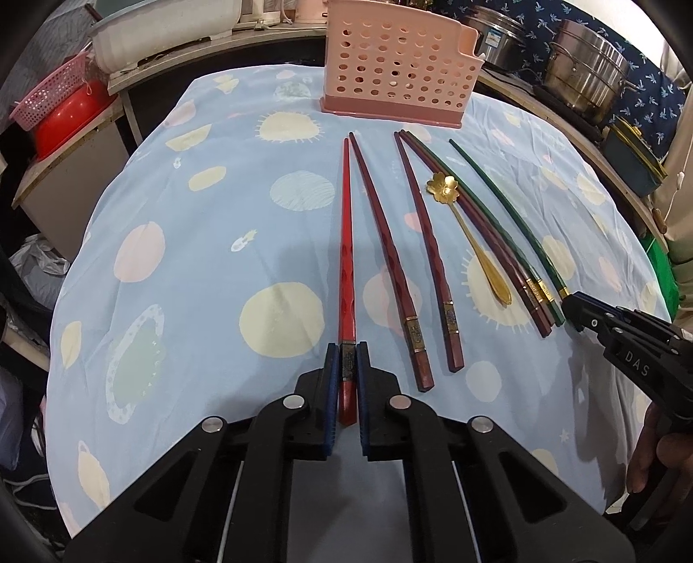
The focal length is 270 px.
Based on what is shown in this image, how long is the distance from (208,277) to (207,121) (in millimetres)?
221

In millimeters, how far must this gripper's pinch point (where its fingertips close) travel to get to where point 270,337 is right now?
40

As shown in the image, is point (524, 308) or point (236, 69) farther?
point (236, 69)

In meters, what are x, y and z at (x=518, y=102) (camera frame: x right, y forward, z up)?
(0.435, 0.458, 0.456)

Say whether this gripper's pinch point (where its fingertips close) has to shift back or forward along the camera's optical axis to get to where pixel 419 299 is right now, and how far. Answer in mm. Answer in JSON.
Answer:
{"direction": "forward", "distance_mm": 22}

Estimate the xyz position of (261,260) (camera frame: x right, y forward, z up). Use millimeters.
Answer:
(-51, 154, 13)

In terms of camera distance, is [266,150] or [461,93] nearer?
[266,150]

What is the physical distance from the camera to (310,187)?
191 millimetres

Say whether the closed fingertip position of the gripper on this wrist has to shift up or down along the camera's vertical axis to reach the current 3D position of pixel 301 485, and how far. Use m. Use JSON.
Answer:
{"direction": "down", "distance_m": 0.056}

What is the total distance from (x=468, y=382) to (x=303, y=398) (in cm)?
9.8

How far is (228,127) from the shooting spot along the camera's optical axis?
22.4 cm

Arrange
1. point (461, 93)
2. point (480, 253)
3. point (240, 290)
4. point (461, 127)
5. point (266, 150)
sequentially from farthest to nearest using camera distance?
point (461, 127) → point (461, 93) → point (266, 150) → point (480, 253) → point (240, 290)

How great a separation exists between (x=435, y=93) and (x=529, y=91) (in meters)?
0.785

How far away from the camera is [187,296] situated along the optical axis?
134 millimetres

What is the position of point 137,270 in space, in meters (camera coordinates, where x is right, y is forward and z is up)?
(-0.138, 0.135, 0.007)

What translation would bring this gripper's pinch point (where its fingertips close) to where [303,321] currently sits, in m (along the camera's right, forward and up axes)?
(-0.023, 0.007, 0.014)

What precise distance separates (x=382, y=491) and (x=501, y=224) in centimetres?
21.2

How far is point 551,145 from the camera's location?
12.22 inches

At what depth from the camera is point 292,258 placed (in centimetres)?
15.8

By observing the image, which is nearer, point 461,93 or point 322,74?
point 461,93

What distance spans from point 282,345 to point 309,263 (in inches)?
2.07

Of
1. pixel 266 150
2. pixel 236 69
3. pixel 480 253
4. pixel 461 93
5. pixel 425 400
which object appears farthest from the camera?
pixel 236 69

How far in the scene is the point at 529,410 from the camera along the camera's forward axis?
0.120 metres

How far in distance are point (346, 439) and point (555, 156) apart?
47.5cm

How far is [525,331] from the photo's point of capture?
0.148 m

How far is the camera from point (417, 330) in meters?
0.138

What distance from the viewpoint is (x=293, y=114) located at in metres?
0.245
